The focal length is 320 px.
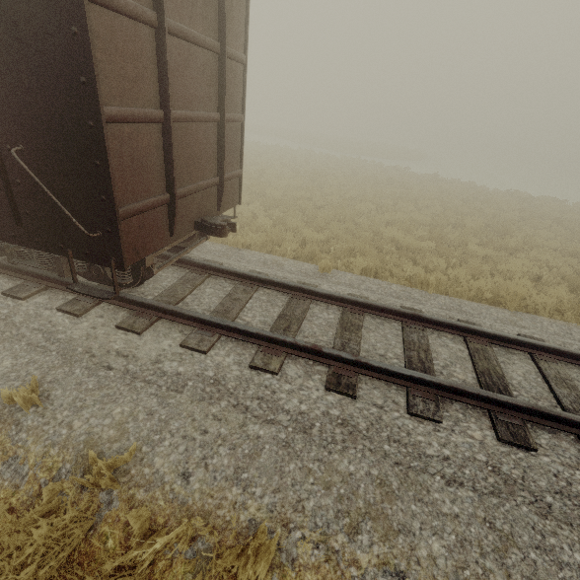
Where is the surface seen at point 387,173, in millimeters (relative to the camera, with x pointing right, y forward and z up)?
(7062, 22828, 8508)

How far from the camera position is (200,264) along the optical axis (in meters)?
5.96

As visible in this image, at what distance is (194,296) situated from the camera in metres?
5.34

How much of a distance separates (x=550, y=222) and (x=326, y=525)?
17.2 meters

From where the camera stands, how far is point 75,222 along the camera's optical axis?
10.6 feet

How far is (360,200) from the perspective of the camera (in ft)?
45.8

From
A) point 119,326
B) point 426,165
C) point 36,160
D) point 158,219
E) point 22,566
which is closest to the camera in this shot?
point 22,566

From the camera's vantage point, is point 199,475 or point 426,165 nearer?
point 199,475

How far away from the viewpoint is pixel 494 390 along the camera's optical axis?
415 cm

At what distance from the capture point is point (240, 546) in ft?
8.72

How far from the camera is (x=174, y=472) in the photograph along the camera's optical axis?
3008 millimetres

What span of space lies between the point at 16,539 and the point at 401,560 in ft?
10.0

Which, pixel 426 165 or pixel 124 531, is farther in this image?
pixel 426 165

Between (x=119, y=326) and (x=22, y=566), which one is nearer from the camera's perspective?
(x=22, y=566)

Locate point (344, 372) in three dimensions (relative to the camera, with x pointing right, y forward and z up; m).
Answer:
(0.71, 4.09, -1.06)

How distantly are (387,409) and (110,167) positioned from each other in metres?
3.92

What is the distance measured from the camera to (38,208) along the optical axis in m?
3.46

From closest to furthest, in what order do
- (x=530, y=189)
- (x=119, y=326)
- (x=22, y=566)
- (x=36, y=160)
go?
(x=22, y=566)
(x=36, y=160)
(x=119, y=326)
(x=530, y=189)

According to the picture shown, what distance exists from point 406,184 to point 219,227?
16.8 metres

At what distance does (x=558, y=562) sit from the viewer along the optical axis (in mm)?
2702

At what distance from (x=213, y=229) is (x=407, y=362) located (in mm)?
3423

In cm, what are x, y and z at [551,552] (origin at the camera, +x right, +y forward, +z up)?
(228, 276, -229)

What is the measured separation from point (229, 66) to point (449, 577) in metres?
6.57
